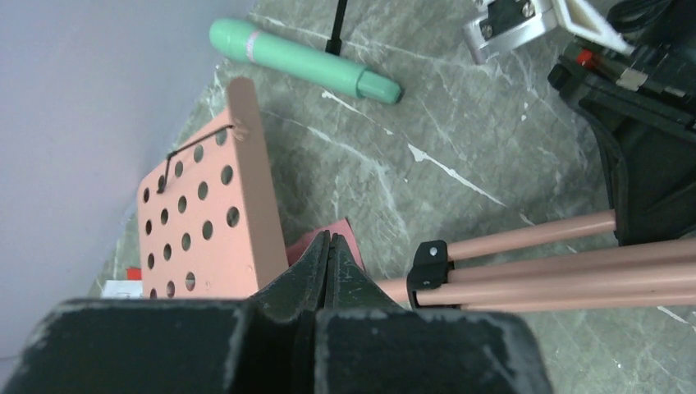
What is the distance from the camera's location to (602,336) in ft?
0.832

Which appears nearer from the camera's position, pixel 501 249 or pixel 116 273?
pixel 501 249

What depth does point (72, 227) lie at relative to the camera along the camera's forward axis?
0.439 m

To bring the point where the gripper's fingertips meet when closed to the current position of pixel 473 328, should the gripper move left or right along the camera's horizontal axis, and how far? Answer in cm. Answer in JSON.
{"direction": "right", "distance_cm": 1.8}

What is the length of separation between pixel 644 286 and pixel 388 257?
0.625 feet

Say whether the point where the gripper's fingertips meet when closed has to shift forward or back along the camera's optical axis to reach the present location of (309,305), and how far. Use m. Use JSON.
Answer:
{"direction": "back", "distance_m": 0.074}

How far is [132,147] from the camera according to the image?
1.419ft

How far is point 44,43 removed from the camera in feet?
1.039

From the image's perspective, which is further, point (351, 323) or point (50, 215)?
point (50, 215)

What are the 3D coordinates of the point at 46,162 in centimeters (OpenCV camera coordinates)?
(-32.2, -4.0, 37.5)

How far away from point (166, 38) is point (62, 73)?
0.345ft

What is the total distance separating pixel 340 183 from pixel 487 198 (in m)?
0.139

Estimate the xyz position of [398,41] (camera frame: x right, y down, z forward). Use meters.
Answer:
(0.051, -0.156, 0.348)

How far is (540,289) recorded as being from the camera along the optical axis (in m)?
0.197

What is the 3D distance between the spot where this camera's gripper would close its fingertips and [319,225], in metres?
0.212

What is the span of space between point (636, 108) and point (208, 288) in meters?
0.331

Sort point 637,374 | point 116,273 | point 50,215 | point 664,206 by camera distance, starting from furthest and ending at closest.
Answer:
point 116,273
point 50,215
point 637,374
point 664,206

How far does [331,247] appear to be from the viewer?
0.122 metres

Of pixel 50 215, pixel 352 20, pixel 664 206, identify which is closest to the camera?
pixel 664 206

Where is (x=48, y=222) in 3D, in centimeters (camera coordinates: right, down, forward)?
(-35.3, 2.7, 41.4)

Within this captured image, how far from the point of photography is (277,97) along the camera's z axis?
0.402 metres

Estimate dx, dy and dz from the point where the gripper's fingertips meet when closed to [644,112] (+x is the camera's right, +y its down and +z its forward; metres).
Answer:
(0.139, -0.056, 0.007)

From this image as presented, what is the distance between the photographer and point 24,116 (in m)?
0.337

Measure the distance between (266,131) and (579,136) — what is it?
304 mm

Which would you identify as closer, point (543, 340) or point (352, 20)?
point (543, 340)

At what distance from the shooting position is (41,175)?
37.9 cm

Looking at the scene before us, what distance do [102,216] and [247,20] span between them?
314 mm
